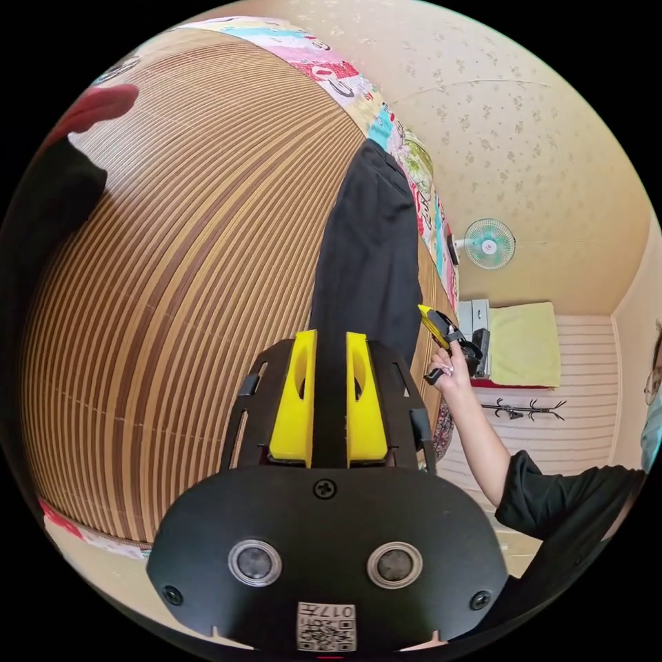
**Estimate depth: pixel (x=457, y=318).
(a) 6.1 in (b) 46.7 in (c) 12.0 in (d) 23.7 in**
(b)

